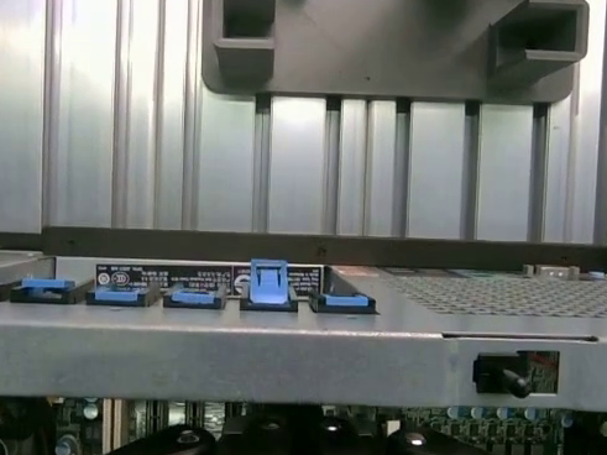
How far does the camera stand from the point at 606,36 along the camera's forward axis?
29.4 centimetres

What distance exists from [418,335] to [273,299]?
4.1 centimetres

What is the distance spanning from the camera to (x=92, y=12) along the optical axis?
26.1cm

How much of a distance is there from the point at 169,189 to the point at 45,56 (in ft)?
0.332

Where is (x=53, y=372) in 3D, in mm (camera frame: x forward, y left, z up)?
(101, 54, -32)

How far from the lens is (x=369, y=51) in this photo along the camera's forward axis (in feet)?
0.895

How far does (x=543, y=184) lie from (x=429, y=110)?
7.9 cm

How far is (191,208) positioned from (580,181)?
22.5 cm

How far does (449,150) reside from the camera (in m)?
0.284

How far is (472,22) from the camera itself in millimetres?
278

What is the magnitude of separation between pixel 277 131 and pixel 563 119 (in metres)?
0.165

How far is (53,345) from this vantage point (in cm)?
10.1

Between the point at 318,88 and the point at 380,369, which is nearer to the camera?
the point at 380,369

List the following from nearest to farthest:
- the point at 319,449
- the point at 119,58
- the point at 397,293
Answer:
the point at 319,449
the point at 397,293
the point at 119,58

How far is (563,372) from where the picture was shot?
113mm

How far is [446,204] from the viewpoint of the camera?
284 millimetres

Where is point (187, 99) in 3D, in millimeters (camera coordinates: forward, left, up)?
(268, 65, 71)

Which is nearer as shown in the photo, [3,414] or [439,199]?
[3,414]

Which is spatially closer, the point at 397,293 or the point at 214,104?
the point at 397,293

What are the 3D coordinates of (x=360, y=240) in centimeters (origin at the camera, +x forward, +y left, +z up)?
(26.6, -3.0, -0.7)

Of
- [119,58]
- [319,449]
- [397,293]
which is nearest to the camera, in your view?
[319,449]

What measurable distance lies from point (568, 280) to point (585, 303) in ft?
0.244

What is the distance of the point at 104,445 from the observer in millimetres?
237
